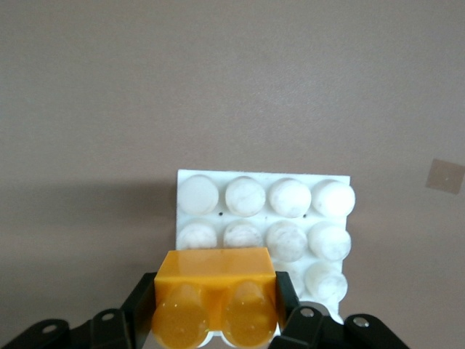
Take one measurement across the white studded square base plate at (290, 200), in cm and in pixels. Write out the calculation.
Physical size ≈ 12.0 cm
Edge pixels: (176, 240), (350, 248)
Size in pixels = √((350 - 176)² + (248 - 240)²) = 174 px
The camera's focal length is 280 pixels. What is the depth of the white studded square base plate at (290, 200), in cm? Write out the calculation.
Distance from the camera = focal length × physical size / size in pixels = 280 × 12.0 / 174 = 19.3 cm
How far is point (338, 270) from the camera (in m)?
0.211
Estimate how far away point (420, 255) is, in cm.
22.6
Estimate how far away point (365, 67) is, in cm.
20.7
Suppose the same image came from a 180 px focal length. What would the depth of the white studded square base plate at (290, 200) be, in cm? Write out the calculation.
Distance from the camera = focal length × physical size / size in pixels = 180 × 12.0 / 174 = 12.4 cm
